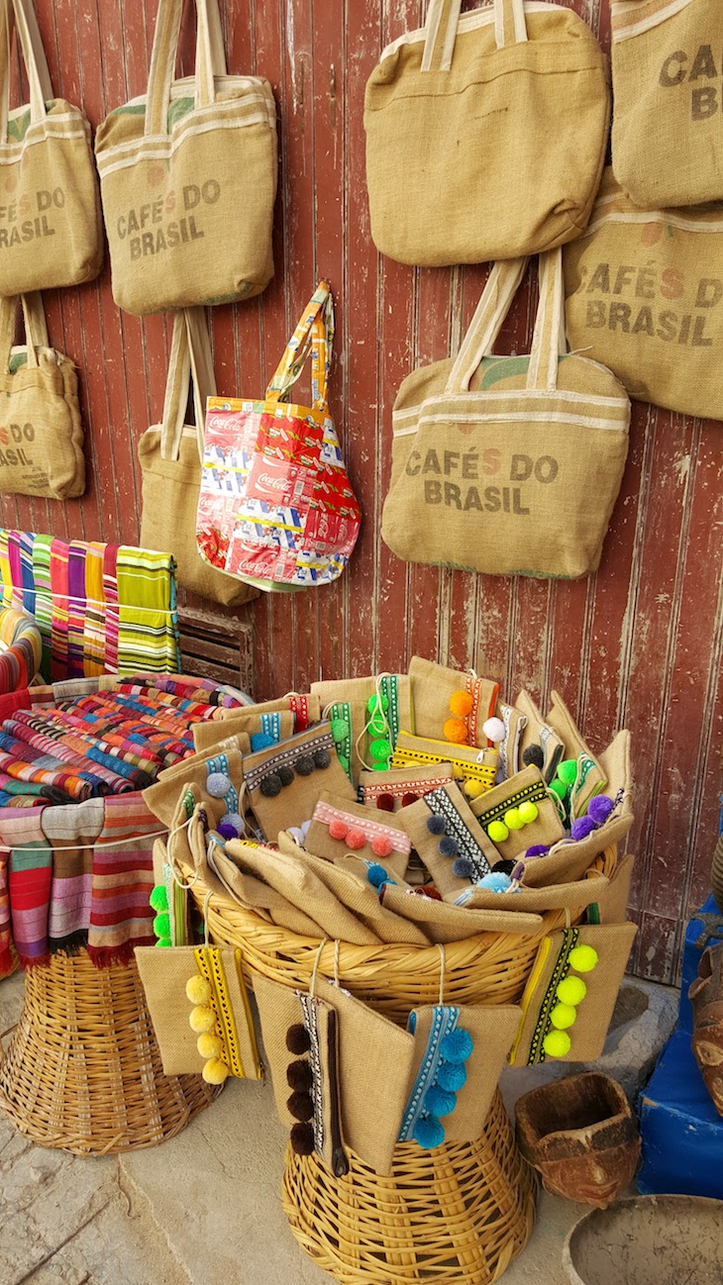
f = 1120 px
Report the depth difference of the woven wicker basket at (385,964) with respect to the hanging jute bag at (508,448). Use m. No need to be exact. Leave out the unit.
-0.5
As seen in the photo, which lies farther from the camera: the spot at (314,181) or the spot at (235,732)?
spot at (314,181)
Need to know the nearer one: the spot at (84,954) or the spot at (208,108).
spot at (84,954)
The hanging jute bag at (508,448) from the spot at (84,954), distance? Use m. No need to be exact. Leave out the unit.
1.1
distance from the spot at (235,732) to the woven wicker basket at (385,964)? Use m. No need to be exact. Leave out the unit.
0.5
